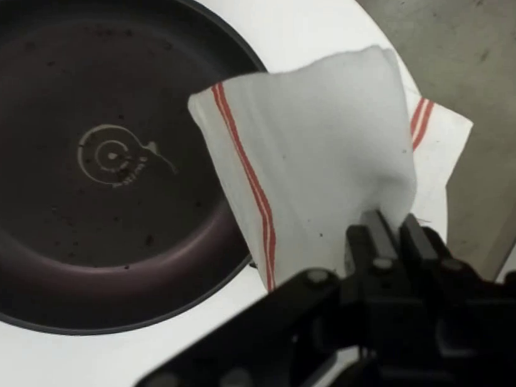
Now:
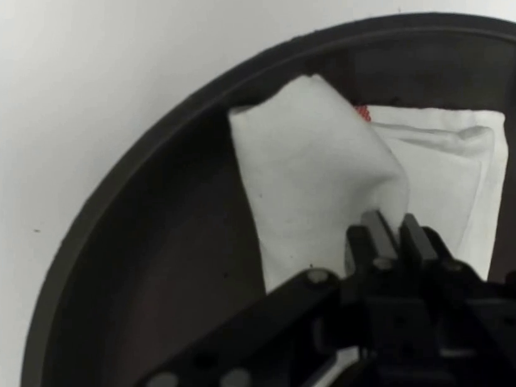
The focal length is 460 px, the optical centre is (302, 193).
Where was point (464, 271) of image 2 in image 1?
on the gripper
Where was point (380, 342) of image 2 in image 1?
on the gripper
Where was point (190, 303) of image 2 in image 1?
out of view
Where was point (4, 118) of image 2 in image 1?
out of view
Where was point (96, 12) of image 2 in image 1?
out of view
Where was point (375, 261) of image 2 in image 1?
on the gripper
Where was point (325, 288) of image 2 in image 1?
on the gripper
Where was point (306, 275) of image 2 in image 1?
on the gripper
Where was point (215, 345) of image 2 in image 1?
on the gripper
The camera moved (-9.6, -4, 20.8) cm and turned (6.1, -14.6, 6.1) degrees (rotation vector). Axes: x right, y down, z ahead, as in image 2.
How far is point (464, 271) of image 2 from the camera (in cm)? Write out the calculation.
Same point in image 1: it moves with the camera, so can't triangulate
Depth ≈ 12.8 cm
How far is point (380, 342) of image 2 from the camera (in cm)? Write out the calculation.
Same point in image 1: it moves with the camera, so can't triangulate
Depth ≈ 9.2 cm
